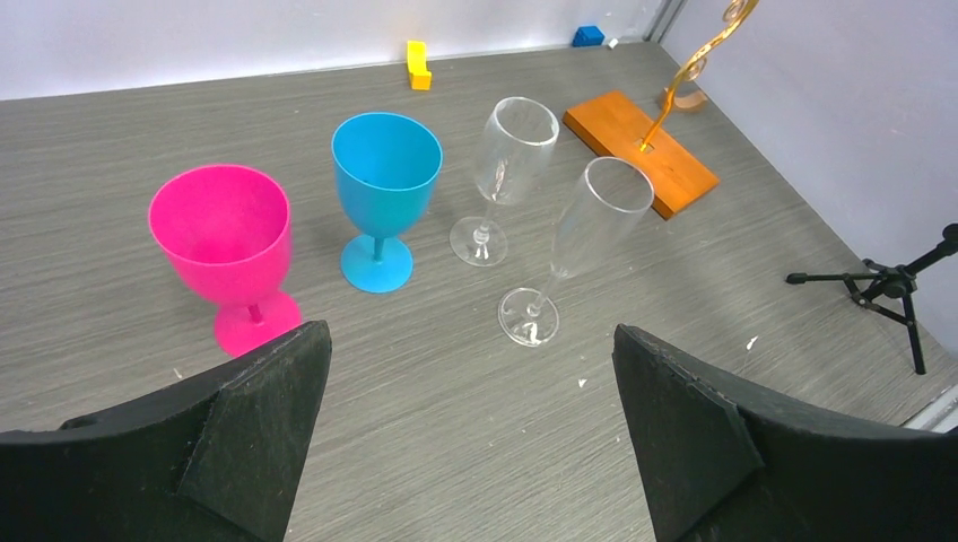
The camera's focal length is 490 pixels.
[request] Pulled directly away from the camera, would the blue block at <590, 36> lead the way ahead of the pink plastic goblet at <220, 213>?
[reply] yes
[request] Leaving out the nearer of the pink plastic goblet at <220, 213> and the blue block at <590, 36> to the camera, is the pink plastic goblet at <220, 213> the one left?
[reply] no
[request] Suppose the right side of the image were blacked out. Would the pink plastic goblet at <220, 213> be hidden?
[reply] no
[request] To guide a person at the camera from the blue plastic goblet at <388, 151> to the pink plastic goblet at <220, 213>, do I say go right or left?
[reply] left
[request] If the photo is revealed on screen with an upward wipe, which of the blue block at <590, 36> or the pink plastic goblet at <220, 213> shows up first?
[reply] the pink plastic goblet
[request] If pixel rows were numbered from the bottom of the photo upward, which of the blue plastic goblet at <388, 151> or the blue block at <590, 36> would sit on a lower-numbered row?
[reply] the blue plastic goblet
